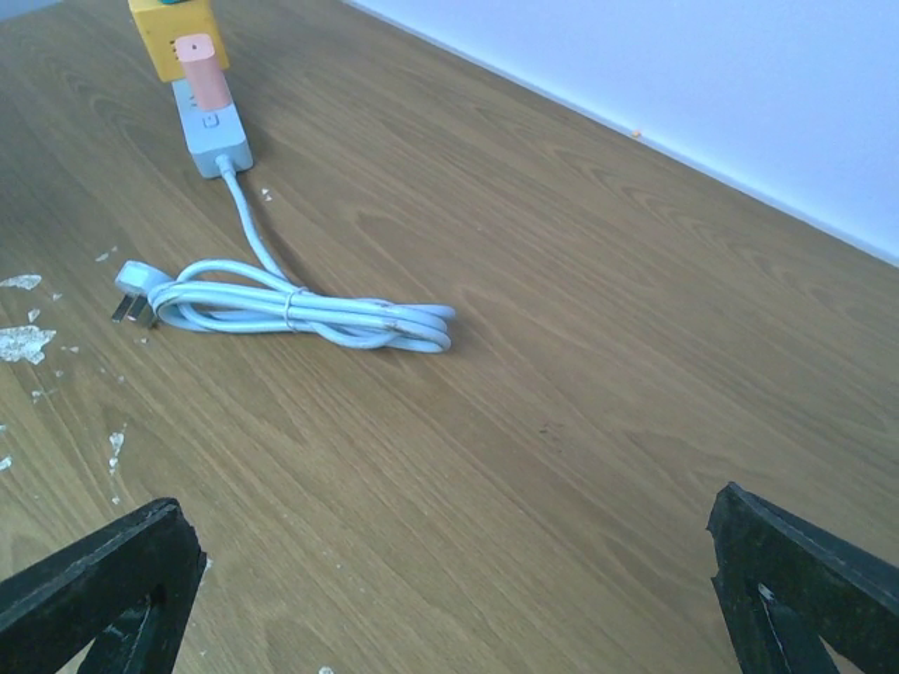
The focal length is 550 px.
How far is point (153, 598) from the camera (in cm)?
8.3
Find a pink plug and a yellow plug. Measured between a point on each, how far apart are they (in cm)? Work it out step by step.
Pink plug: pixel (194, 49), depth: about 42.2 cm
Yellow plug: pixel (160, 27), depth: about 43.7 cm
Offset across the image: about 4.3 cm
Depth offset = 43.7 - 42.2 = 1.5 cm
Total distance = sqrt(offset across the image^2 + depth offset^2) = sqrt(4.3^2 + 1.5^2) = 4.6 cm
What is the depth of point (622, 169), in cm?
44.4
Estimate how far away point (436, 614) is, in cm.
25.2
